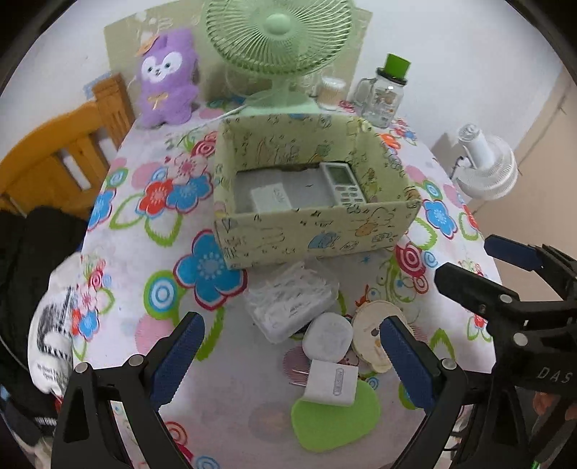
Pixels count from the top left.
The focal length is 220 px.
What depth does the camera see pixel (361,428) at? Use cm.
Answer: 16.9
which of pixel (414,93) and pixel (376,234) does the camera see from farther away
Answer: pixel (414,93)
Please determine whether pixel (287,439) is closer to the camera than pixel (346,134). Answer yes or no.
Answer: Yes.
